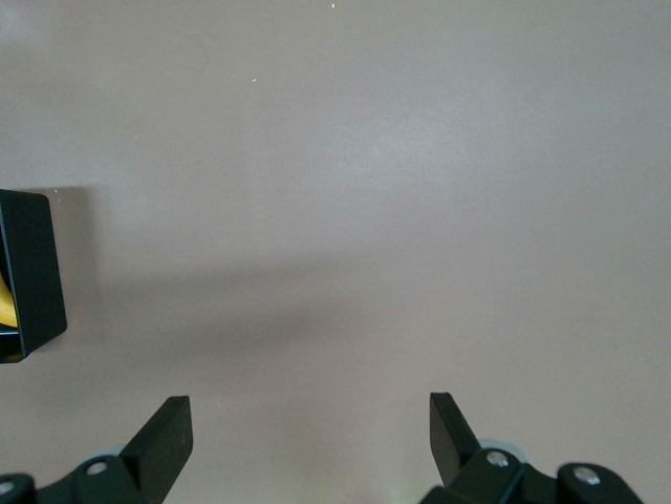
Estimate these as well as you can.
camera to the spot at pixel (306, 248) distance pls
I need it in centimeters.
Maybe 62.5cm.
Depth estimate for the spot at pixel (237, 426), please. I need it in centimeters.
Its depth is about 67.2cm.
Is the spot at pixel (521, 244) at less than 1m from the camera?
Yes
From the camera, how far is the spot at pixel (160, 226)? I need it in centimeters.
It's 62.7cm away.
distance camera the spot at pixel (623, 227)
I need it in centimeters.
The spot at pixel (623, 227) sits about 60.6cm away.
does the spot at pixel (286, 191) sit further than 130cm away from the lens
No
